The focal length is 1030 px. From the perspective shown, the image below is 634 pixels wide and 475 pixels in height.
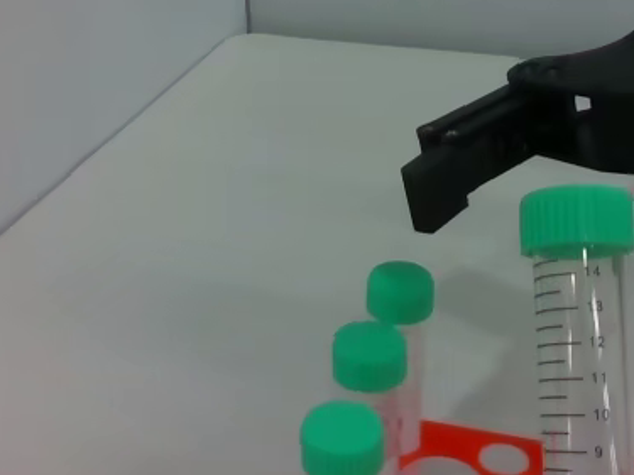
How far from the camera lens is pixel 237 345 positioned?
483 mm

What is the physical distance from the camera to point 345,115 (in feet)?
2.335

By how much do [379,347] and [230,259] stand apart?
0.271 meters

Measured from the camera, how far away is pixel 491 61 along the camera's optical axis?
31.52 inches

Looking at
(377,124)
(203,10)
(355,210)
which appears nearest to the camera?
(355,210)

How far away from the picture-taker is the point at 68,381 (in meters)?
0.463

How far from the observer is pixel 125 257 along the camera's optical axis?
1.807ft

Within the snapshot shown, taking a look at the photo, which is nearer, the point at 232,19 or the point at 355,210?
the point at 355,210

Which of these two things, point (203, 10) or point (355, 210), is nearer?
point (355, 210)

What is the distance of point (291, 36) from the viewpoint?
86.4 cm

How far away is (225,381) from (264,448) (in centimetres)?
4.7

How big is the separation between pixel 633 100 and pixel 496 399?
17.1cm

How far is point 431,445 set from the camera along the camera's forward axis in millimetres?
349

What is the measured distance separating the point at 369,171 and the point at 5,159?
8.42 inches

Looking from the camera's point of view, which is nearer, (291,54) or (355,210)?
(355,210)

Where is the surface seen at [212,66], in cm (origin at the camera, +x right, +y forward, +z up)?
(-8.0, 78.8, 13.1)

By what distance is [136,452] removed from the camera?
0.423m

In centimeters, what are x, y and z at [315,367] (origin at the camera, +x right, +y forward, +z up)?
(-0.1, 47.0, -5.9)

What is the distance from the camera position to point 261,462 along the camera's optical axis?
0.418m

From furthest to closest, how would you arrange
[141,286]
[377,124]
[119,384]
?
[377,124], [141,286], [119,384]

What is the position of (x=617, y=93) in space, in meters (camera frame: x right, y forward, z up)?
(0.097, 0.328, 0.046)

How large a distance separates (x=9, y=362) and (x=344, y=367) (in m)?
0.240

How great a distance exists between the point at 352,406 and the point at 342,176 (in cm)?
37.5
